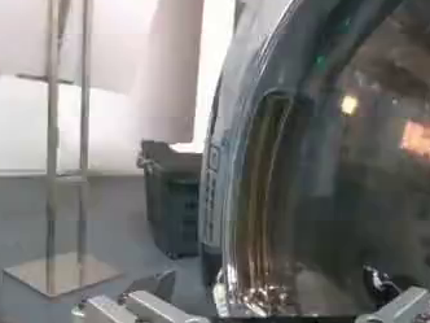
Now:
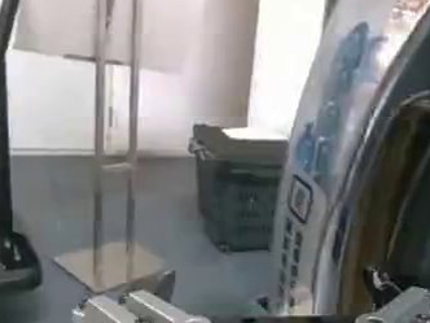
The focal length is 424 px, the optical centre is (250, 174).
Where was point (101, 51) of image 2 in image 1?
[53, 71]
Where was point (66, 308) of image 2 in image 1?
[22, 312]
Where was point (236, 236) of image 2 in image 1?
[184, 243]
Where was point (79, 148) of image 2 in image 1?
[32, 169]
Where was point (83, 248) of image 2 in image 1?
[36, 258]
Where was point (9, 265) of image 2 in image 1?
out of view
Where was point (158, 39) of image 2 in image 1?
[108, 60]
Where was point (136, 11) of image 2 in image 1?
[87, 34]
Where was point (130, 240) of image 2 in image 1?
[82, 250]
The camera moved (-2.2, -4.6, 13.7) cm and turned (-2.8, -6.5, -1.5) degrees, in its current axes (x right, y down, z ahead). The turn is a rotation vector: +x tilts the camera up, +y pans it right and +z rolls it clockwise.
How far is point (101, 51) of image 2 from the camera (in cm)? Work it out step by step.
In image 1: (53, 71)
Lens distortion: small
With the camera's turn undone = (53, 71) rotated by (2.8, 6.5, 1.5) degrees = (110, 49)
Disparity in x = 110 − 101 = 9 px, too small to triangulate
Estimated depth ≈ 125.7 cm
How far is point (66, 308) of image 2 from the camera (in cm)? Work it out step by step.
In image 1: (22, 312)
Lens distortion: small
With the camera's turn undone = (22, 312) rotated by (2.8, 6.5, 1.5) degrees = (80, 278)
Disparity in y = 278 − 308 = -30 px
Pixels from centre = 278 − 174 = 104 px
Depth = (focal length × move down − pixels from centre × move ahead) / disparity = (424 × (-4.6) − 104 × 13.7) / (-30) = (-1950.4 − 1424.8) / (-30) = -3375.2 / (-30) = 112.5 cm
